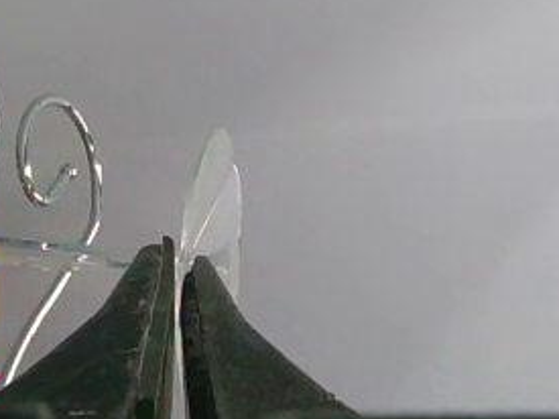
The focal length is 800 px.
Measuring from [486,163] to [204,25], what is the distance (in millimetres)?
294

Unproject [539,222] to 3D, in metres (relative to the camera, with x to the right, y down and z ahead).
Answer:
(0.236, 0.011, 0.765)

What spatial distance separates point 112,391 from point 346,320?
0.72m

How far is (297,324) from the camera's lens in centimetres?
78.9

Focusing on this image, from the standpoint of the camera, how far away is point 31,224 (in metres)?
0.79

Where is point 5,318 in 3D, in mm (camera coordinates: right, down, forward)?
(-286, 114, 813)

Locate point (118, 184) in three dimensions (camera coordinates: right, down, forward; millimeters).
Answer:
(-159, -25, 778)

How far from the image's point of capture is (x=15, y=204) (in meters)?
0.79

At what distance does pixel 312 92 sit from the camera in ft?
2.49

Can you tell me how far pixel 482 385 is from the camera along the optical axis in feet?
2.59

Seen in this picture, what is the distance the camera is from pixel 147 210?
781 mm

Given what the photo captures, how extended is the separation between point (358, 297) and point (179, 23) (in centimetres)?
31.4

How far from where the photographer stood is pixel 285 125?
76.3 centimetres

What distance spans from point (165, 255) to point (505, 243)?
67.2 cm

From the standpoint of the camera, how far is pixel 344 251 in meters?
0.78

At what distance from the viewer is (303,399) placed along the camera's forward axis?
0.04m

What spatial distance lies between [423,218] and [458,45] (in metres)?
0.16
